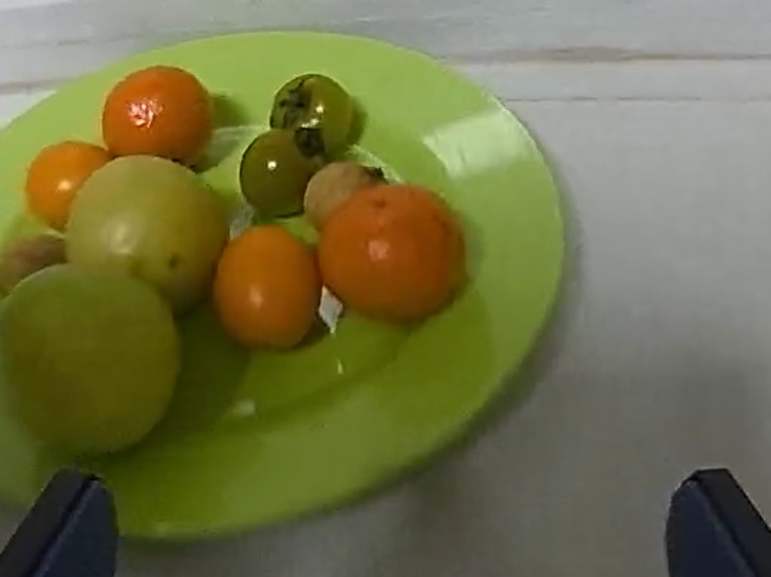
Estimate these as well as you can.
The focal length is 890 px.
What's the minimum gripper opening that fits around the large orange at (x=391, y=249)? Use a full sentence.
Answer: For the large orange at (x=391, y=249), the width is 1.6 inches.
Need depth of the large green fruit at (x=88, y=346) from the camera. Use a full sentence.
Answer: Looking through the camera, the large green fruit at (x=88, y=346) is about 8.1 inches away.
